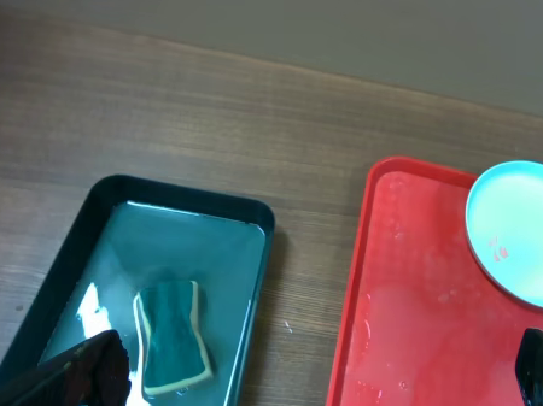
- Tell me how wide the single sponge is. (Unit: cm)
= 5.1
- Tell me how far into the scene the single sponge sits, measured from the camera. (Unit: cm)
= 33.6
- Longest side of the single sponge — how long (cm)?
= 9.4
